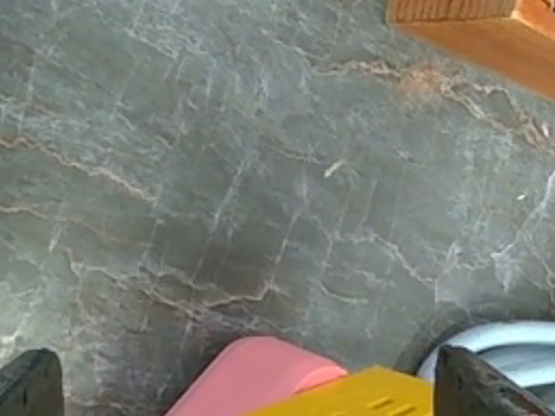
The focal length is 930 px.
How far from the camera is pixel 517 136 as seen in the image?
11.16 inches

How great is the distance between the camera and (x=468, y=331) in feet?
0.90

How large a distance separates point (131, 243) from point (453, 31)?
96 mm

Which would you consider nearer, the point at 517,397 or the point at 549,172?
the point at 517,397

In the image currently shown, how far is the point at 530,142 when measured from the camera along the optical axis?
287 mm

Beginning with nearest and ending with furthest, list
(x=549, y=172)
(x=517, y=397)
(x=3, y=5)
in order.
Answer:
(x=517, y=397), (x=3, y=5), (x=549, y=172)

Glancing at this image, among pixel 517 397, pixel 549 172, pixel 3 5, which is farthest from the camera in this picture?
pixel 549 172

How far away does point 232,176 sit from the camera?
23.5 cm

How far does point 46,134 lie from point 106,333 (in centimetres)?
5.0

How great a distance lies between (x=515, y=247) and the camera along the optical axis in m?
0.29

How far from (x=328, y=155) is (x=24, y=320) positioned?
0.09 metres

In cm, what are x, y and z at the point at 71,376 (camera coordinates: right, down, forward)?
(-5.0, 4.1, 22.0)

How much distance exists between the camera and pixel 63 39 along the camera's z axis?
208 millimetres

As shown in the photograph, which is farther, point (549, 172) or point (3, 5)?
point (549, 172)

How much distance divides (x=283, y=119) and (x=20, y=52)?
0.229 feet

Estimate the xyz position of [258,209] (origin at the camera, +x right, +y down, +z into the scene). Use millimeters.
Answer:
(-5, 1, 240)

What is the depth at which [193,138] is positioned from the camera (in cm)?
22.8

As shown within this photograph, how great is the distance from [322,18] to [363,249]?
2.52 inches

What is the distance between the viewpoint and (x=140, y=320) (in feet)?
0.74

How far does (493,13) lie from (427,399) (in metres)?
0.09

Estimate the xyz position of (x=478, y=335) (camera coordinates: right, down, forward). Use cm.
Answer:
(5.9, 3.8, 27.3)

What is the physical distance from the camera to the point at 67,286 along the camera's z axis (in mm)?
217

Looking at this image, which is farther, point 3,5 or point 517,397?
point 3,5
